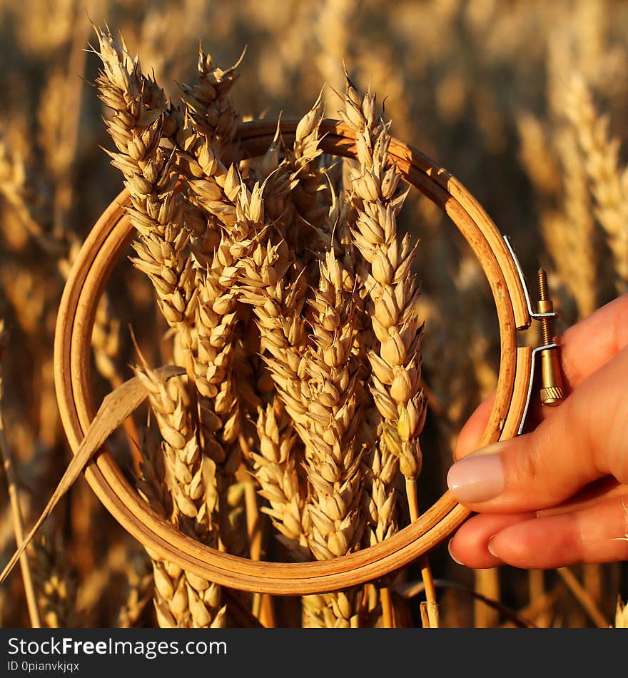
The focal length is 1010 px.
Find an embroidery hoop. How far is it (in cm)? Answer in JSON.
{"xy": [354, 562], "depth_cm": 22.6}
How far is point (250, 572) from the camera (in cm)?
22.8
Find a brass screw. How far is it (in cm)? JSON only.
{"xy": [549, 354], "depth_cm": 23.7}
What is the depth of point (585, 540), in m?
0.256
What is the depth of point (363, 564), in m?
0.226
